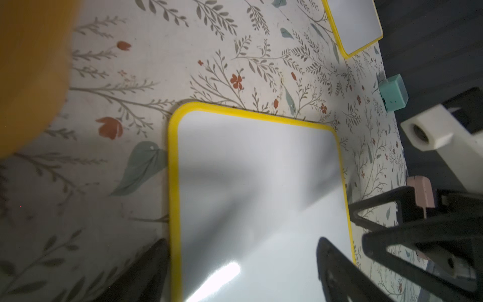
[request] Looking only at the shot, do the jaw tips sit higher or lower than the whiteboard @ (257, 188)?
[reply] Lower
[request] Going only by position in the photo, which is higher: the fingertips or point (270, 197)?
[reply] Point (270, 197)
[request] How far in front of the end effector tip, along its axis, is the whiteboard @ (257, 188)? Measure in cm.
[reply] 5.0
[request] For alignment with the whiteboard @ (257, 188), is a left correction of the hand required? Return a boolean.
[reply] False
